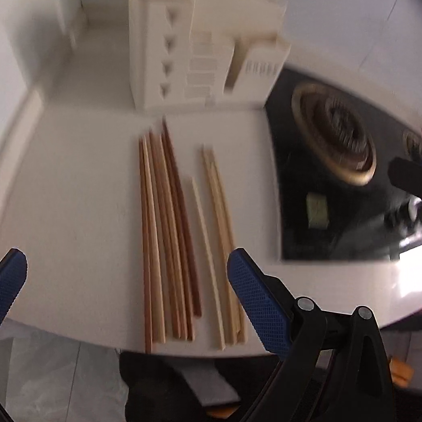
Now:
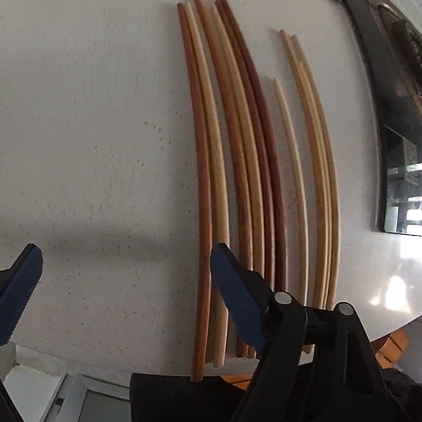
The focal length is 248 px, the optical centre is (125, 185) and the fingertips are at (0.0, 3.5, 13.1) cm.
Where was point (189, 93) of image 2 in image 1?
[140, 192]
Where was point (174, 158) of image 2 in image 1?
[132, 227]
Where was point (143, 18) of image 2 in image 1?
[119, 146]
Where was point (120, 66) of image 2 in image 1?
[105, 175]
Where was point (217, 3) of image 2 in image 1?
[162, 135]
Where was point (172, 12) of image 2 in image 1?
[135, 140]
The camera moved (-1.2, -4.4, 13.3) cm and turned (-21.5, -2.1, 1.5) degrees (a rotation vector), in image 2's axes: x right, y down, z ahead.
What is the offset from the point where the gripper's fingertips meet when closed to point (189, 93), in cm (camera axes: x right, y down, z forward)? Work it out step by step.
Same point in image 1: (140, 192)
Lens distortion: too large to triangulate
Estimated depth ~ 13.9 cm
Right of the camera ~ 3.9 cm
Down from the camera ~ -5.6 cm
From the fingertips = (right, down, depth) - fingertips = (3.9, -5.6, 13.9) - (0.0, 3.5, 13.1) = (3.9, -9.1, 0.8) cm
Would the fingertips close on that exact spot? no
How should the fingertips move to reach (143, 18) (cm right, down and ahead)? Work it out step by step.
Same point in image 1: (119, 146)
Lens distortion: too large to triangulate
Estimated depth ~ 14.5 cm
Right of the camera ~ 1.2 cm
Down from the camera ~ -11.7 cm
From the fingertips = (right, down, depth) - fingertips = (1.2, -11.7, 14.5) - (0.0, 3.5, 13.1) = (1.2, -15.2, 1.4) cm
Would the fingertips close on that exact spot? no
